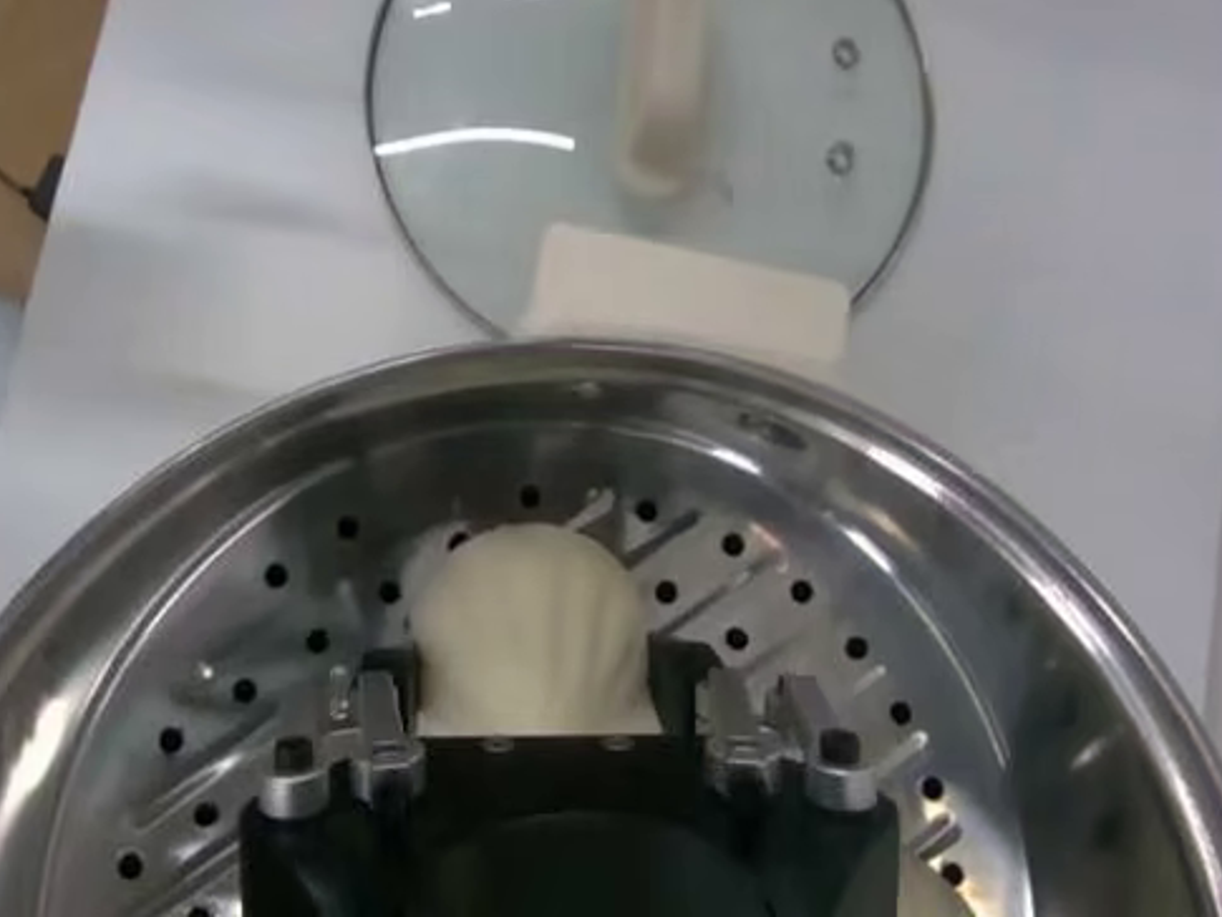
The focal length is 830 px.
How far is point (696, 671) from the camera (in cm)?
20.3
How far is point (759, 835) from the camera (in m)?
0.143
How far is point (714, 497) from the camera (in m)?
0.243
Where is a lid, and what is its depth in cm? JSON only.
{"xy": [726, 74], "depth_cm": 41.2}
